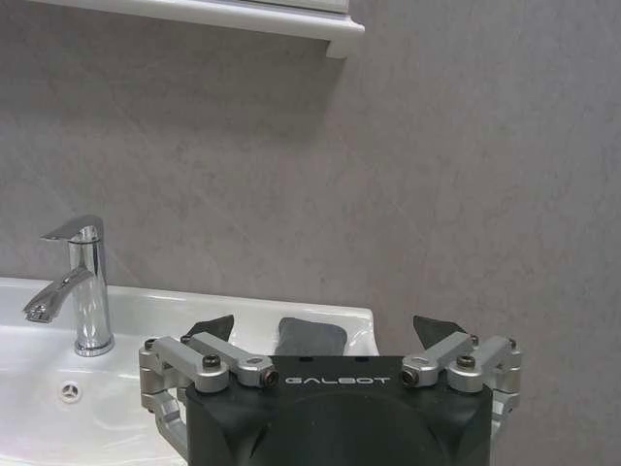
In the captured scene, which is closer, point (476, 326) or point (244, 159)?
point (244, 159)

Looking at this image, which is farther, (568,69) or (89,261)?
(568,69)

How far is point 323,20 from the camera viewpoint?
410mm

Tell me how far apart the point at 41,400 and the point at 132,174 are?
0.319 m

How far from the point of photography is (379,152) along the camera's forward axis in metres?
0.557

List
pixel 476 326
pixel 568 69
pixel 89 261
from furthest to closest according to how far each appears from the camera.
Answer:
pixel 476 326
pixel 568 69
pixel 89 261

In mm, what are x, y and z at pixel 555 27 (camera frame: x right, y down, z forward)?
(346, -289, 515)

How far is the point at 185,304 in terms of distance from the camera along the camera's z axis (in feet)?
1.894

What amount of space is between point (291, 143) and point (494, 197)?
324 mm

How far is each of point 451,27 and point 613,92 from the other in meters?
0.261

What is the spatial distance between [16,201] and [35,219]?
0.036 meters

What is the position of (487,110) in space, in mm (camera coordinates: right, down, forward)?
(266, -184, 546)

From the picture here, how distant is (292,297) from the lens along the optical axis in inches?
24.05

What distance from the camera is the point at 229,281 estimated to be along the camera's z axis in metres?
0.593

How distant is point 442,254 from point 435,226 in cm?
5.0

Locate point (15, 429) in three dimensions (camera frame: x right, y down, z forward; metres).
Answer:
(-0.370, 0.246, 0.479)

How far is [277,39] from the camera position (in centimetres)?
50.0

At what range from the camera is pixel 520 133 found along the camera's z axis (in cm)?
55.6

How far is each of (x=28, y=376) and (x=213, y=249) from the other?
285mm

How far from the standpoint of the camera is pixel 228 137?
528 millimetres

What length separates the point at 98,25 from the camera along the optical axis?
48.7cm

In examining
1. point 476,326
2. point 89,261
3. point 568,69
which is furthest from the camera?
point 476,326

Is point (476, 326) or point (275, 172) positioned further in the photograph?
point (476, 326)
